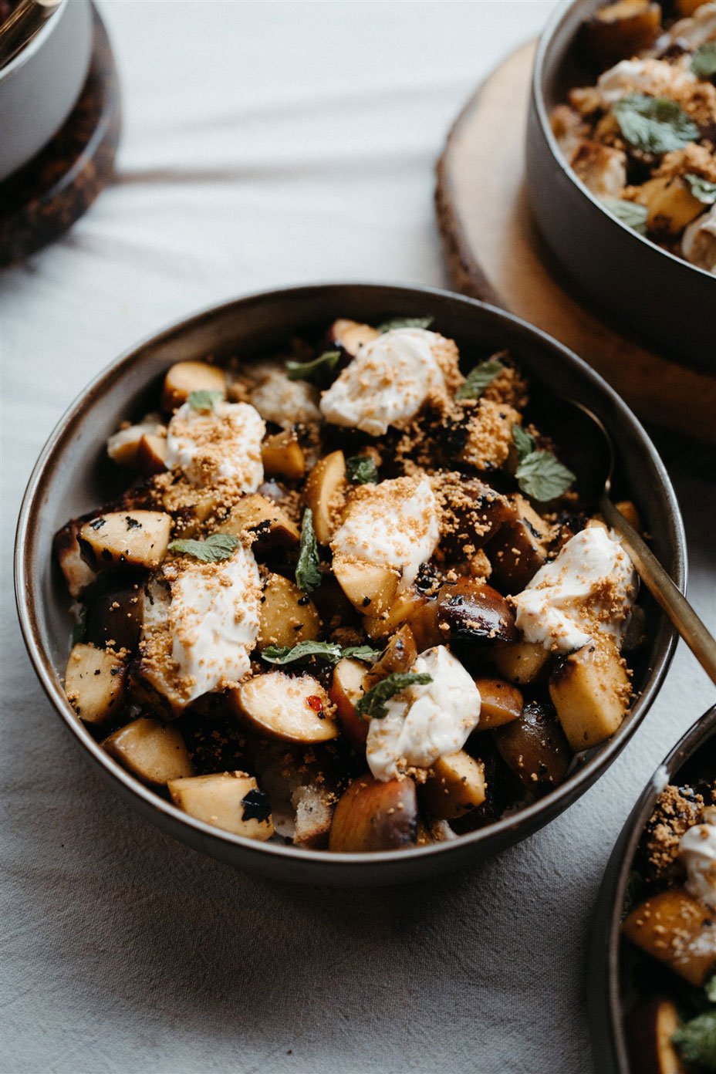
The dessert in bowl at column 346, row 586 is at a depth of 16 in.
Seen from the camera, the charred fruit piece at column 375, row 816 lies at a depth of 15 in.
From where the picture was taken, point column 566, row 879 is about 16 in away.
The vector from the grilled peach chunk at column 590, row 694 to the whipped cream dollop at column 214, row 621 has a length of 4 in.
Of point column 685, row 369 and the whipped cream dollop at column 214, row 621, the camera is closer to the whipped cream dollop at column 214, row 621.
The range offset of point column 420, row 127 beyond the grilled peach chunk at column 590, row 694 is 7 in.
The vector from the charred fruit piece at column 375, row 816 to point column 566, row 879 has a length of 3 in.
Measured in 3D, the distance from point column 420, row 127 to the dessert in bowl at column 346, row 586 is 10 in.
